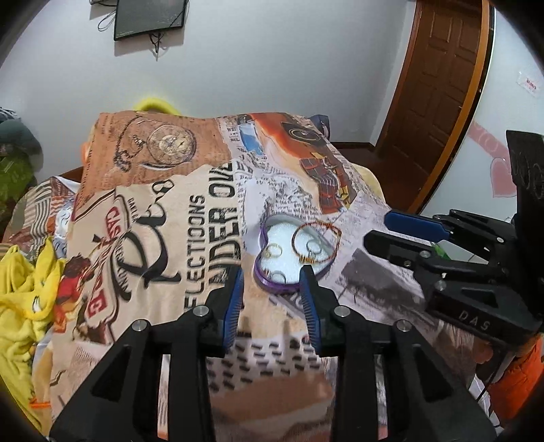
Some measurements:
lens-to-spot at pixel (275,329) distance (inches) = 8.0
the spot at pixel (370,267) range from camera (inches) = 10.7
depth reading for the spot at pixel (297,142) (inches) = 23.9
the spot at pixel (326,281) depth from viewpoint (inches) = 10.1
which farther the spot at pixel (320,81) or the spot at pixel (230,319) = spot at pixel (320,81)
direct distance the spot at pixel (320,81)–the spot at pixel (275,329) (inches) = 65.2
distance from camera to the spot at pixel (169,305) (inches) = 7.1
